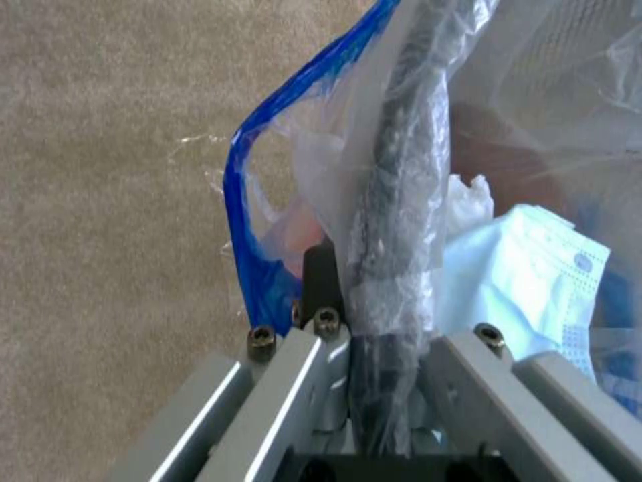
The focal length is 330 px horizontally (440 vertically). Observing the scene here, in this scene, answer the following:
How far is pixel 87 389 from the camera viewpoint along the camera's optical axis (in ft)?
1.228

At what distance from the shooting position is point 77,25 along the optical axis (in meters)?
0.429

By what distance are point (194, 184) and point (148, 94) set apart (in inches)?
4.43

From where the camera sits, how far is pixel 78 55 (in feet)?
1.391

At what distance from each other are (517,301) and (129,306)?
0.413 meters

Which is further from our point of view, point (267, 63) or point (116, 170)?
point (267, 63)

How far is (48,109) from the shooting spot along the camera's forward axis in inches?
15.87

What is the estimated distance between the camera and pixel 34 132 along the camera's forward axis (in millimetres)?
395

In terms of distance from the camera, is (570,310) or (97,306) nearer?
(570,310)

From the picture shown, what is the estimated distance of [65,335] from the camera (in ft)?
1.231

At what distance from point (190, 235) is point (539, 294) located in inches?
15.44

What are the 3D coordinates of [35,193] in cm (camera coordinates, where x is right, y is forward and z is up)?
(-34.0, 38.5, 4.3)

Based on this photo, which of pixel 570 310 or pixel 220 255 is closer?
pixel 570 310

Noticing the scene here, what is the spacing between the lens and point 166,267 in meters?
0.422

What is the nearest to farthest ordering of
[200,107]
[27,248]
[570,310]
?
[570,310], [27,248], [200,107]

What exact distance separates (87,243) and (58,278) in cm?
4.2

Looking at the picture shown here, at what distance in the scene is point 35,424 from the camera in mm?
355

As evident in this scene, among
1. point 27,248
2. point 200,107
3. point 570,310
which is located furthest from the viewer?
point 200,107

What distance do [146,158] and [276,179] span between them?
176 millimetres

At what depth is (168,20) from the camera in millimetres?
471

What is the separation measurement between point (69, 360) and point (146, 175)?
0.187m

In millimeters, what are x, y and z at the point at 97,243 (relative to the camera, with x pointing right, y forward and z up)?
(-275, 400, -2)

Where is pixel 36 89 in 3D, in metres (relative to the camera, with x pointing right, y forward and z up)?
(-0.353, 0.402, 0.142)
